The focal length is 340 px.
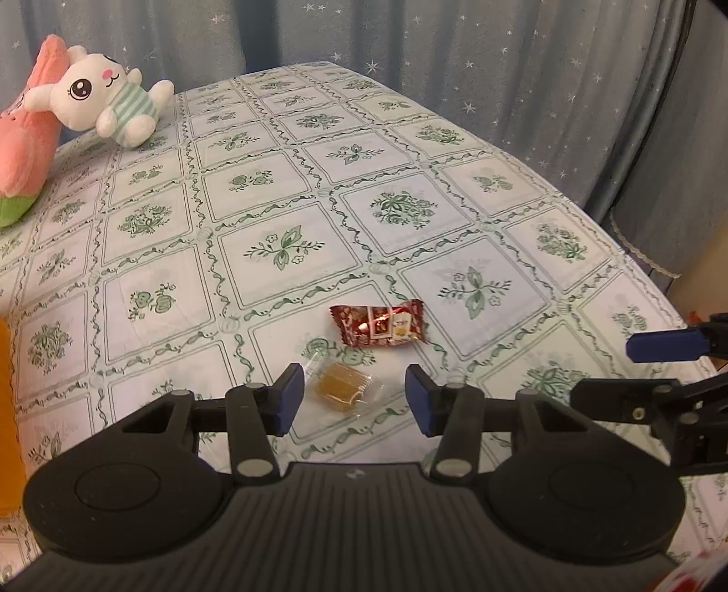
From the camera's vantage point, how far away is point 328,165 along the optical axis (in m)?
0.293

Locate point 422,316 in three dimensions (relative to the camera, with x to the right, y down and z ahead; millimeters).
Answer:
(39, 16, 192)

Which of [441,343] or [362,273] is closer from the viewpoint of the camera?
[441,343]

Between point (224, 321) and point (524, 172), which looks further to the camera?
point (524, 172)

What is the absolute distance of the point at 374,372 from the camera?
178 millimetres

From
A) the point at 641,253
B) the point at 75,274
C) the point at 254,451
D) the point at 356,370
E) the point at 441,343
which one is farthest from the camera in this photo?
the point at 641,253

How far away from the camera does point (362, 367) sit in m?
0.180

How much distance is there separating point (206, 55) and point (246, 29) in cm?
9.9

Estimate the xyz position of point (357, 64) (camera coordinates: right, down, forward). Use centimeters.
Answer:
(0.5, -47.7, 61.3)

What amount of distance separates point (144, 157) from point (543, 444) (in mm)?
423

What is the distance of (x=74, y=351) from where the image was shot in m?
0.172

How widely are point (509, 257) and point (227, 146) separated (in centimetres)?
29.0

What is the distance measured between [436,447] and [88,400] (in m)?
0.207

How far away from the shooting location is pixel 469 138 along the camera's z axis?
33.7cm

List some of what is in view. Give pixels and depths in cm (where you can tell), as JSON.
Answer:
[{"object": "red snack packet", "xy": [380, 324], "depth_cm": 17.9}, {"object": "white bunny plush", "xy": [106, 101], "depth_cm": 27.1}, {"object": "clear-wrapped brown candy", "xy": [340, 386]}, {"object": "pink plush", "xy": [23, 137]}]

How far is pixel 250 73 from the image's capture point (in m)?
0.529

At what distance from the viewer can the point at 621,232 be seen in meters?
0.867

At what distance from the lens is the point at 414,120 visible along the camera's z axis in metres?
0.356
